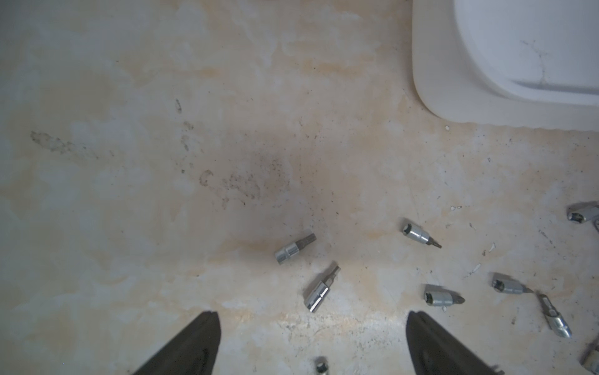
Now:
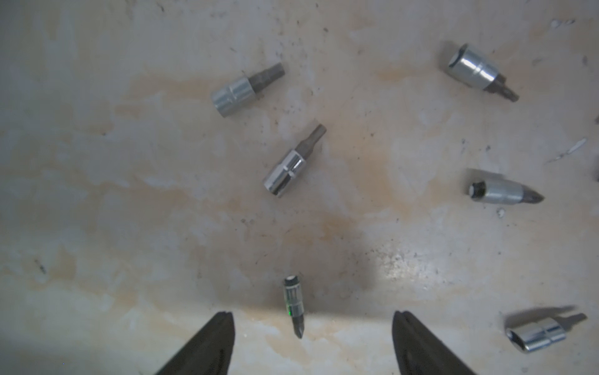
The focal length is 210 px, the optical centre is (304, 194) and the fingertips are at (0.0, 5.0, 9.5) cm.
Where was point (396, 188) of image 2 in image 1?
[383, 298]
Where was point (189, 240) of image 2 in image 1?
[249, 343]
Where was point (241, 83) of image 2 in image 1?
[293, 247]
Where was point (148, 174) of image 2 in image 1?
[225, 300]
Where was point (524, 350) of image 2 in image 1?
out of view
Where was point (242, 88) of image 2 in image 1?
[293, 250]
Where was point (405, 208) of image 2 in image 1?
[389, 310]
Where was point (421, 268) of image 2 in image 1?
[403, 349]
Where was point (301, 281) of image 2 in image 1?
[328, 366]
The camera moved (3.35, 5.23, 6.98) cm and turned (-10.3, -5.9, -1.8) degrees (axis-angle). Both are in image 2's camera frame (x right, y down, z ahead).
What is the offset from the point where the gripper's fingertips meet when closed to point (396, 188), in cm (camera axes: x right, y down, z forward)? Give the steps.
Same point in image 1: (383, 298)
Lens distortion: small, but non-square pixels can throw off triangulation
Depth by eye ≈ 10.2 cm
Right of the camera = (x - centre x) · depth / focal length = (396 - 304) · 10.2 / 210 = 4.5 cm
Down from the camera = (y - centre y) · depth / focal length = (188 - 194) · 10.2 / 210 = -0.3 cm
From the fingertips = (right, down, depth) - fingertips = (4.5, -0.3, 10.2) - (0.0, 5.0, 9.5) = (4.5, -5.3, 0.7) cm
Would the fingertips close on that exact spot? no
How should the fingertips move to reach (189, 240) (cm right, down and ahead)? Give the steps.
Same point in image 1: (249, 343)
Lens distortion: small
Without the rotation = (249, 343) rotated by (10.3, 5.9, 1.8) degrees = (272, 289)
Parallax in x = 272 - 189 = 83 px
Pixels from centre = 272 - 304 = -32 px
Depth = (focal length · move right - pixels from centre · move ahead) / parallax = (210 · 3.35 - (-32) · 6.98) / 83 = (703.5 - (-223.36)) / 83 = 926.86 / 83 = 11.2 cm
Right of the camera ≈ -6.2 cm
Down from the camera ≈ 2.3 cm
From the fingertips = (right, down, depth) - fingertips = (-6.2, 2.3, 11.2) - (0.0, 5.0, 9.5) = (-6.2, -2.7, 1.7) cm
Would the fingertips close on that exact spot? no
